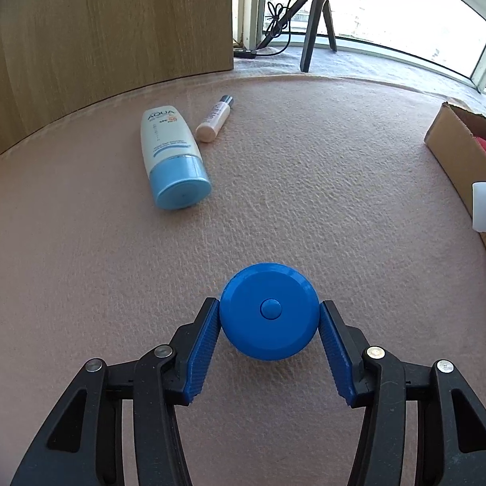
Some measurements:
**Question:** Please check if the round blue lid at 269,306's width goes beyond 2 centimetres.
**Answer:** Yes

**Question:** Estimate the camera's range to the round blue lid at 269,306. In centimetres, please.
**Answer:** 11.3 centimetres or so.

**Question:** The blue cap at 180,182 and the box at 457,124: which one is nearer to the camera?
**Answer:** The blue cap, it seems.

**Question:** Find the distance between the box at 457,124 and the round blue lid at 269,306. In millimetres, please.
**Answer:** I'd say 274 millimetres.

